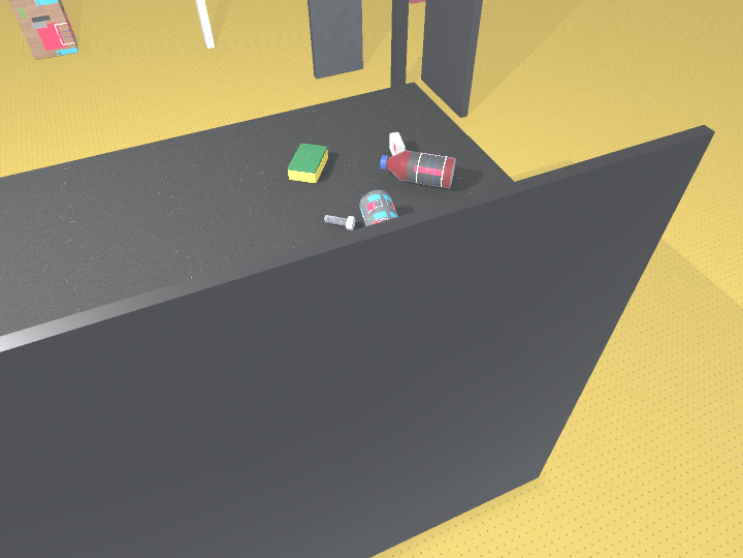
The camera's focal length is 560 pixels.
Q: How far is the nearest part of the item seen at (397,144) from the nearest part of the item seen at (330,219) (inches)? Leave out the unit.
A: 9.0
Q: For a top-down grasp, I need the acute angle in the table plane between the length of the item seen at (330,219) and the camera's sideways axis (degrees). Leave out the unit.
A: 17
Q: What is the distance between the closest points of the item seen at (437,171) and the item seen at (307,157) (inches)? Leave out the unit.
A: 5.3
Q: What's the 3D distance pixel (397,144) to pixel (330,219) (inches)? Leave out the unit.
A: 10.6
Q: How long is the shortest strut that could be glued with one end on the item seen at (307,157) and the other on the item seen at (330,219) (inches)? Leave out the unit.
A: 5.0
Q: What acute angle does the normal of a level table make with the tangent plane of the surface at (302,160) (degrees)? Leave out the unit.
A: 90
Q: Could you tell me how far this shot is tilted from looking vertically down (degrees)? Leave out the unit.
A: 43
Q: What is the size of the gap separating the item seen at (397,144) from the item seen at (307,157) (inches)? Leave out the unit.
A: 5.9
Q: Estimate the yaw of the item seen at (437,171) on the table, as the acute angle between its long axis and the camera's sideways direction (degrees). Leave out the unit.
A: 16
